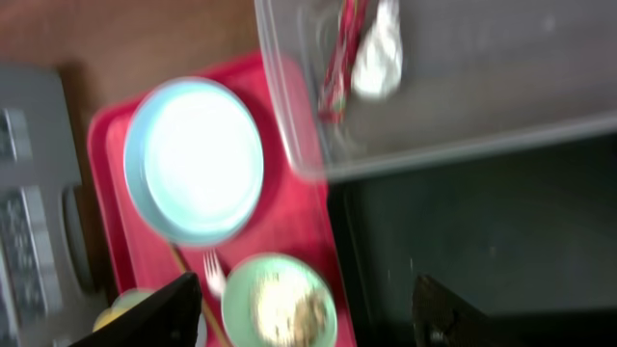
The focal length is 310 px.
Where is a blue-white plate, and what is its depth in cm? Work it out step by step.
Position in the image: (194, 153)
Edge pixels: (194, 78), (194, 244)
Size in pixels = 244 - 78 = 166 px
Physical size ~ 18.7 cm
Depth = focal length * physical size / size in pixels = 310 * 18.7 / 166 = 34.9 cm
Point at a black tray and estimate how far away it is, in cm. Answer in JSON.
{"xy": [497, 225], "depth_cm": 28.2}
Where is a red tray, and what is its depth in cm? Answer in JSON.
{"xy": [287, 226], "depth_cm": 34.2}
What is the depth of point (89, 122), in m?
0.422
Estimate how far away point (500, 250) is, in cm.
28.2
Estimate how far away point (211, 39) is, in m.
0.361
